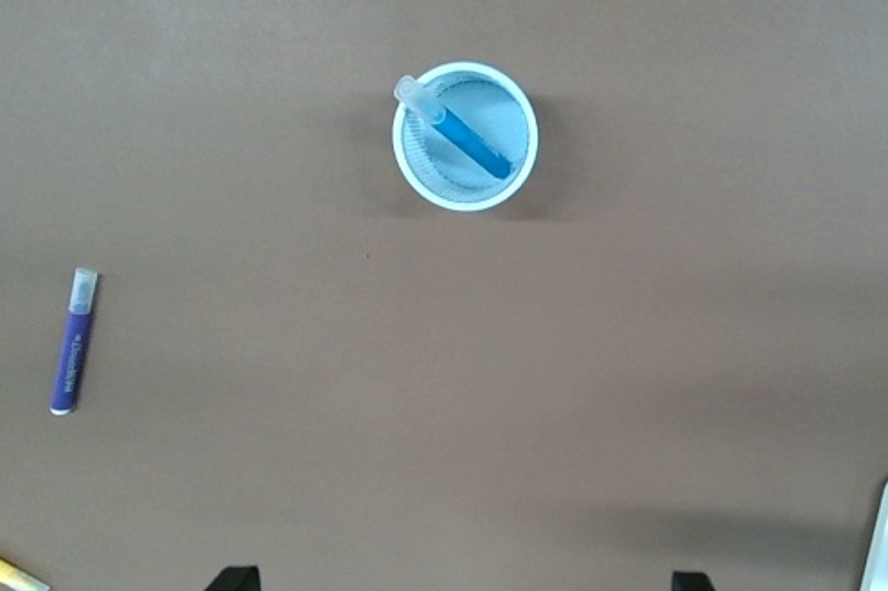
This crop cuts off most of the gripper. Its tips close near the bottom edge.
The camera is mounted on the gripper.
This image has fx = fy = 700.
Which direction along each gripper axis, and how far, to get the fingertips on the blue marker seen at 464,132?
2.2 cm left, 15.8 cm up, 31.4 cm forward.

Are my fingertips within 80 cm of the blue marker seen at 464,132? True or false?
True.

